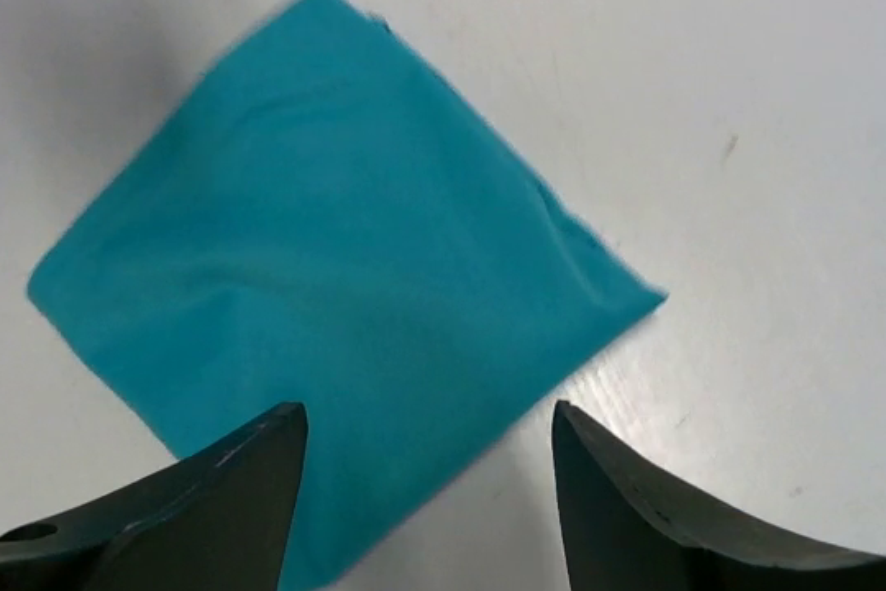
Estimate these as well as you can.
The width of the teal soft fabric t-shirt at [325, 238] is 0.191 meters.
